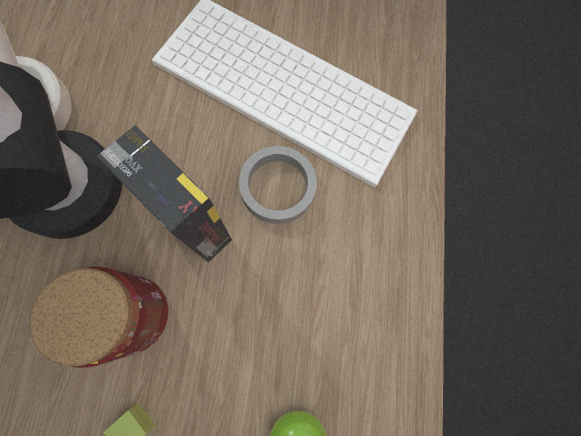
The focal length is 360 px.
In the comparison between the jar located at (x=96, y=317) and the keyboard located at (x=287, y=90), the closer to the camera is the jar.
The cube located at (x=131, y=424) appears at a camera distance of 375 millimetres.
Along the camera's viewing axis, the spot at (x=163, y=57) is 503 millimetres out.
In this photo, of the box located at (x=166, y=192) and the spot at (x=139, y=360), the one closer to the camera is the box located at (x=166, y=192).
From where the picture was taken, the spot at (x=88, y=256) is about 446 millimetres away.
